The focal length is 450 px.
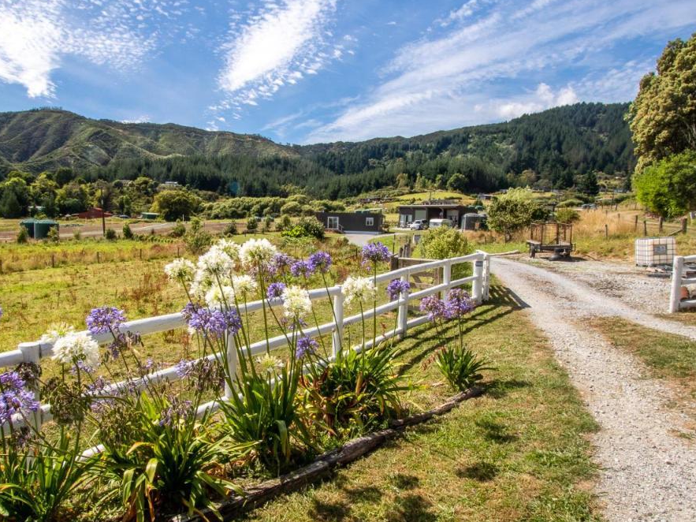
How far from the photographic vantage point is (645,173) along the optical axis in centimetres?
2957

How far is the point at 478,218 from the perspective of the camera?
2649 inches

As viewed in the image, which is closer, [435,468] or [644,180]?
[435,468]

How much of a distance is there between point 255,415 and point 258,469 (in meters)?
0.46

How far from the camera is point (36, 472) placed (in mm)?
2780

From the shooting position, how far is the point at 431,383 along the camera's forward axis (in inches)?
242

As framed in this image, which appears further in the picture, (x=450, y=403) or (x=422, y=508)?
(x=450, y=403)

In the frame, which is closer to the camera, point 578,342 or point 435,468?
point 435,468

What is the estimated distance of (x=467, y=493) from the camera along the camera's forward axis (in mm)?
3606

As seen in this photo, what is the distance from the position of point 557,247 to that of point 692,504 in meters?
20.4

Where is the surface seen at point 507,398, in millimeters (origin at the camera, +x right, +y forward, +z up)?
(1926, 5631, -1703)

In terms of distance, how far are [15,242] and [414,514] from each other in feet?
173

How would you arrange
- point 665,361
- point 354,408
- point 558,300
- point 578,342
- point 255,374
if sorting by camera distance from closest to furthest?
point 255,374 → point 354,408 → point 665,361 → point 578,342 → point 558,300

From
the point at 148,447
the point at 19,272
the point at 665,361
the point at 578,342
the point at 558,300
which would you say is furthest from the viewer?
the point at 19,272

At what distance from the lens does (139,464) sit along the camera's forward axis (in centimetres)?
310

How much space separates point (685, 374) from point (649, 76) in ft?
146

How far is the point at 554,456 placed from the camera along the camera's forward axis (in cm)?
420

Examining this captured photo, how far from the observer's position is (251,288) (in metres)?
3.88

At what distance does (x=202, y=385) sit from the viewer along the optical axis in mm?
3283

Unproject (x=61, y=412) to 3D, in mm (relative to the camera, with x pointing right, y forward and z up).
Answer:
(-1786, 2586, -944)

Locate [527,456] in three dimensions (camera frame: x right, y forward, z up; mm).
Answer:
(1622, 4196, -1796)

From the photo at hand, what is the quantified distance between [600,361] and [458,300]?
8.55 ft

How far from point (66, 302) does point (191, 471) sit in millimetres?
12256
